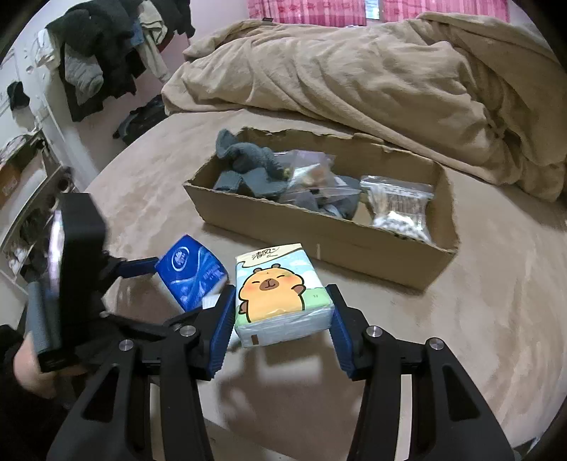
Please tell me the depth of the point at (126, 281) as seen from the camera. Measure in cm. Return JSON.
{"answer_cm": 22}
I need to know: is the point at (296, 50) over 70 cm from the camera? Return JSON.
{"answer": false}
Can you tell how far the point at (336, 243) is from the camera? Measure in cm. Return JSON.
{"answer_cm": 17}
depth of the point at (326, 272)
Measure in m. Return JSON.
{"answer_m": 0.20}
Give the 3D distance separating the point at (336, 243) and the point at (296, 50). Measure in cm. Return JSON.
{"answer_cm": 41}
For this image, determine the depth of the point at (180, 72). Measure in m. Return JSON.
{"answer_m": 0.49}
